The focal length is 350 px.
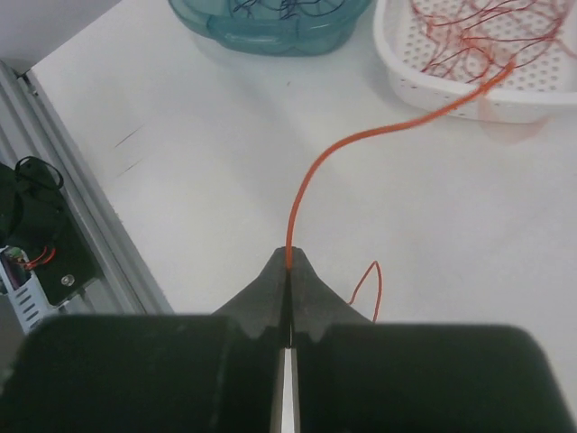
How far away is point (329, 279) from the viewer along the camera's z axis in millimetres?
376

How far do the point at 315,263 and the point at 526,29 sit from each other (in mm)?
370

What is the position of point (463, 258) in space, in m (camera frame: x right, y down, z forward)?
(0.180, 0.038, 0.361)

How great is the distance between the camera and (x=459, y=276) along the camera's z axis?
35.7 centimetres

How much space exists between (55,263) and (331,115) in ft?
1.240

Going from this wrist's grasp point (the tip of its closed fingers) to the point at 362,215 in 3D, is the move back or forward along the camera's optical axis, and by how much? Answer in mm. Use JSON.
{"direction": "forward", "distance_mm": 239}

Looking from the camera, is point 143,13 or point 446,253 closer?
point 446,253

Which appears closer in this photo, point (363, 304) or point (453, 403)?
point (453, 403)

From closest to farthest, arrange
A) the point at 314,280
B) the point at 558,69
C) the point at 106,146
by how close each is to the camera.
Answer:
the point at 314,280
the point at 558,69
the point at 106,146

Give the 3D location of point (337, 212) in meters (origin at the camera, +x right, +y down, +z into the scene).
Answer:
(0.054, -0.010, 0.393)

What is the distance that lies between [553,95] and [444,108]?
3.86 inches

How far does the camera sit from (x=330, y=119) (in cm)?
42.4

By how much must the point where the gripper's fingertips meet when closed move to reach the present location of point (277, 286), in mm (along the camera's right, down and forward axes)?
(-2, 1, -48)

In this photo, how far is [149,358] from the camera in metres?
0.032

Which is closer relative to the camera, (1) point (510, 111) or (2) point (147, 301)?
(1) point (510, 111)

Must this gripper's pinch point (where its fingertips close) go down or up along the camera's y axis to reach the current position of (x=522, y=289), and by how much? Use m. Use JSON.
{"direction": "down", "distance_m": 0.050}

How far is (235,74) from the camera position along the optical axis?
18.17 inches

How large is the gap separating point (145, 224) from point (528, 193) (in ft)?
1.421

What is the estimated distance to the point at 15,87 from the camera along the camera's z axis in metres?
0.516

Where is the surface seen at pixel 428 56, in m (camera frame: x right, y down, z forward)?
(0.167, -0.198, 0.420)

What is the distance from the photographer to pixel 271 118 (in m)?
0.436

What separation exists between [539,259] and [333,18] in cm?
32.3

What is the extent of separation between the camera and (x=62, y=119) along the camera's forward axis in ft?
1.603

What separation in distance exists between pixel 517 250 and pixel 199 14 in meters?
0.425

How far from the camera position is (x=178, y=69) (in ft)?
1.567

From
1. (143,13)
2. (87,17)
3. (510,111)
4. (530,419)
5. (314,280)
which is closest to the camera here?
(530,419)

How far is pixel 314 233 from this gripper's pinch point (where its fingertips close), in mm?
244
